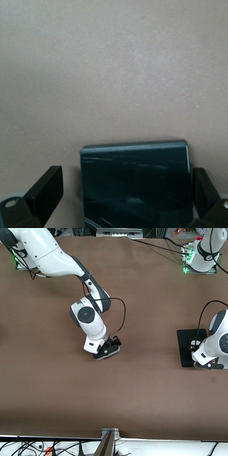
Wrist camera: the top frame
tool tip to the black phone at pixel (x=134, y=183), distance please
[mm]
19 millimetres.

